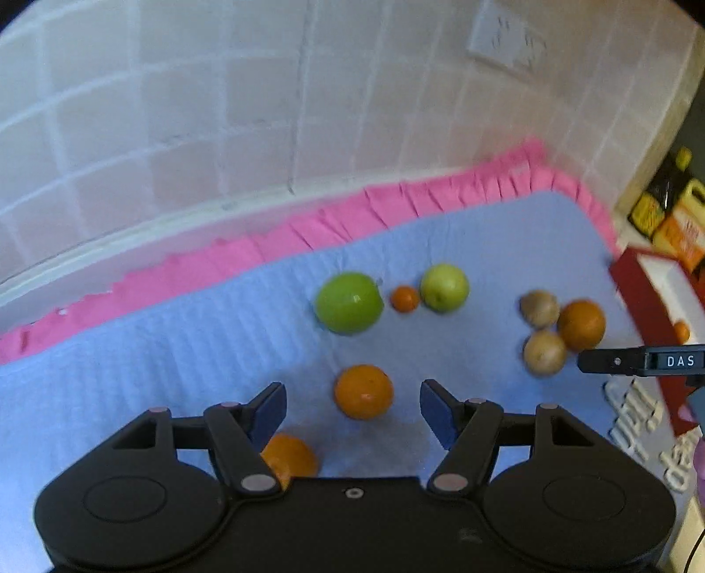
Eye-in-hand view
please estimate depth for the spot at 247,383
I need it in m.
Approx. 0.228 meters
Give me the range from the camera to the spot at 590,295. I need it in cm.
Approx. 38.2 centimeters
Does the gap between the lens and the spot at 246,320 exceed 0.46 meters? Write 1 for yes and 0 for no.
0
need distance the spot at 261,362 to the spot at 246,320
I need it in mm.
Approx. 41 millimeters
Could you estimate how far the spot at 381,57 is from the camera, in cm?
Approx. 26.3 centimeters
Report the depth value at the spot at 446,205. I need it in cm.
Approx. 42.1 centimeters
